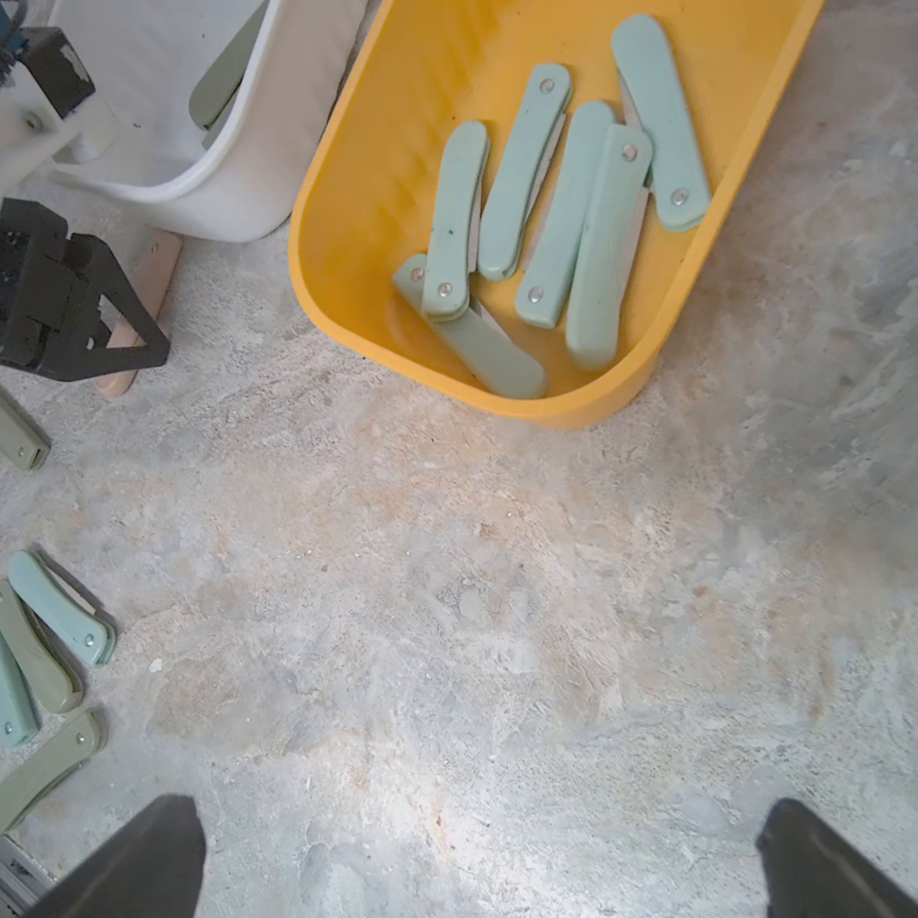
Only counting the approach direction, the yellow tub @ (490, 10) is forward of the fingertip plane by 11.6 inches.
